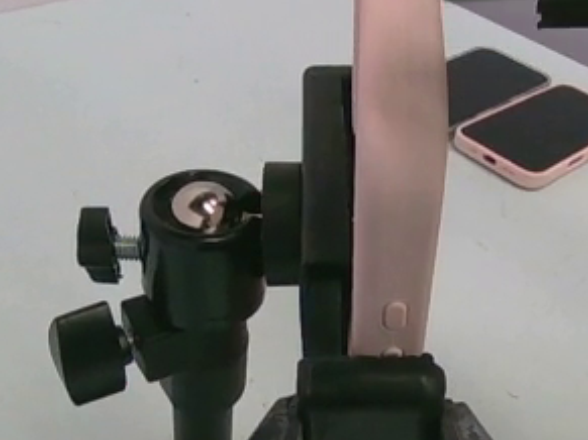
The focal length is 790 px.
1. Which is farther away in this picture, the spot at (140, 49) or the phone stand at (203, 259)?
The spot at (140, 49).
2. Which is farther away in this picture, the spot at (150, 265) or the spot at (346, 279)?
The spot at (150, 265).
3. Which is farther away in this picture, the spot at (160, 289) or the spot at (263, 358)?
The spot at (263, 358).
4. Which is farther away in this picture, the spot at (425, 57) or the spot at (554, 51)?
The spot at (554, 51).
